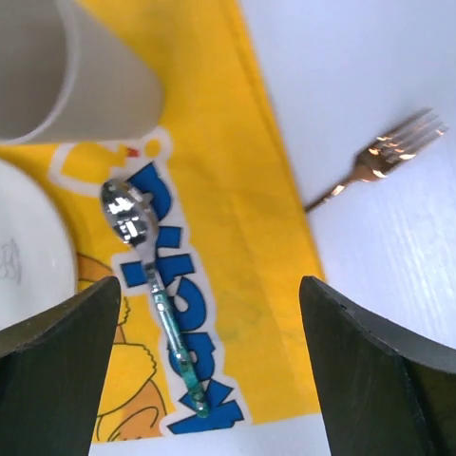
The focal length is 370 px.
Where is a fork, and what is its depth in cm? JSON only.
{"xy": [401, 144], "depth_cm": 24.9}
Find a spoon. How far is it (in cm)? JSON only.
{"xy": [130, 216], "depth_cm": 29.2}
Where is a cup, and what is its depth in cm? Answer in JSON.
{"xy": [33, 73], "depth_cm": 23.8}
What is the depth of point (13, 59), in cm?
22.4
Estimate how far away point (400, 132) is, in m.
0.25
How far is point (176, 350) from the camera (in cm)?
31.1
